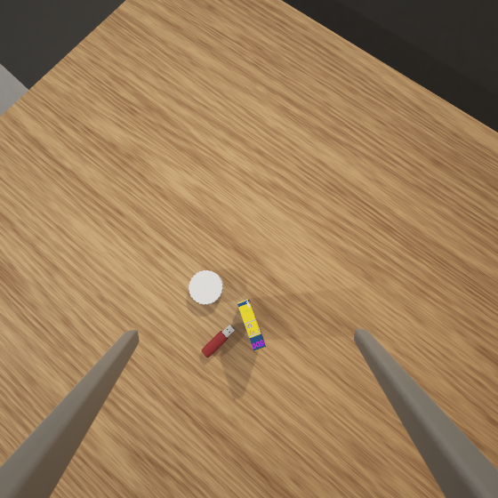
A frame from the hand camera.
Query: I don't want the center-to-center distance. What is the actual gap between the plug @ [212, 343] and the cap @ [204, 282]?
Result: 2.9 cm
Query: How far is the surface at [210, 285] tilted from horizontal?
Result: 0 degrees
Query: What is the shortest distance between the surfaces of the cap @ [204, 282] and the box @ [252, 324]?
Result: 2.2 cm
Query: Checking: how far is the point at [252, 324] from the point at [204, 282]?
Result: 7.9 cm
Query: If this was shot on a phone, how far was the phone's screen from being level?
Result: 11 degrees
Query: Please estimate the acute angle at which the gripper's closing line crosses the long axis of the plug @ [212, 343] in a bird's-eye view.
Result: 43 degrees
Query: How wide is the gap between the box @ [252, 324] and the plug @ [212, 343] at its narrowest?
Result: 1.5 cm
